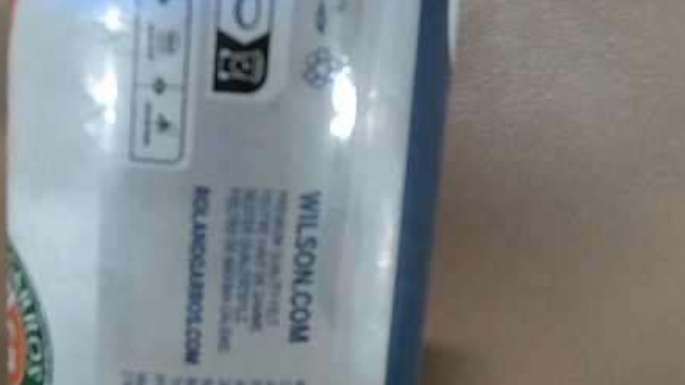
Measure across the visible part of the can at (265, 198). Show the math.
Actual size ≈ 5.9 cm
Edge pixels: (7, 198), (433, 198)
Apparent size = 433 - 7 = 426 px
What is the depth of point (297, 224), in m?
0.078
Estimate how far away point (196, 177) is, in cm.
7.5
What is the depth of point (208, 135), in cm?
7.5
